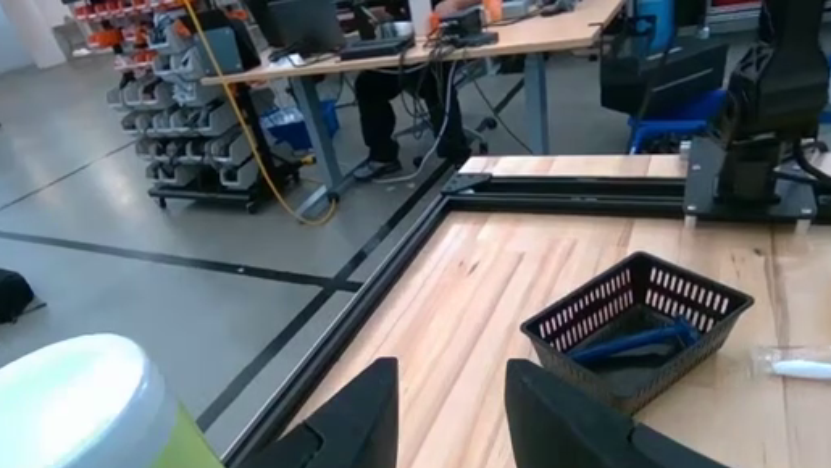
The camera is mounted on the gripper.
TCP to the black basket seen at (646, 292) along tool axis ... 376 mm
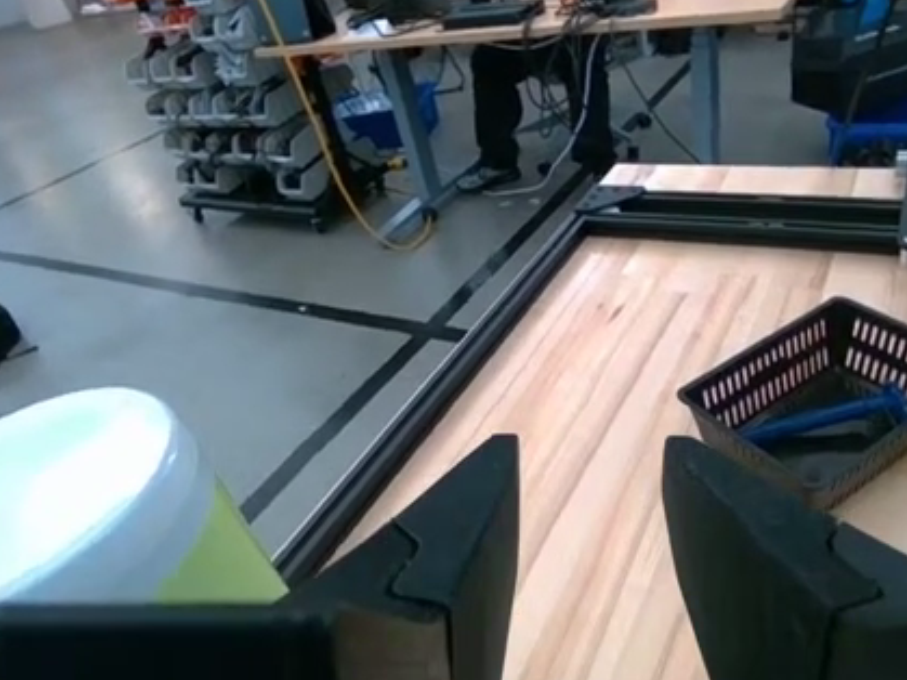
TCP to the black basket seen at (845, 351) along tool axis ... 376 mm
